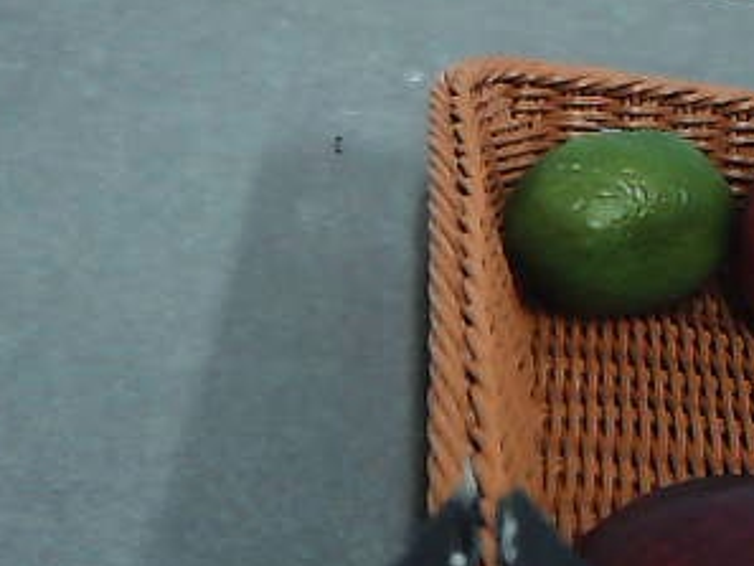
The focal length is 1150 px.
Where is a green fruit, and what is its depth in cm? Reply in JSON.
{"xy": [620, 217], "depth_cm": 33.9}
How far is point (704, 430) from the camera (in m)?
0.332
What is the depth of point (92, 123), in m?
0.453
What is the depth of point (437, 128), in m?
0.354
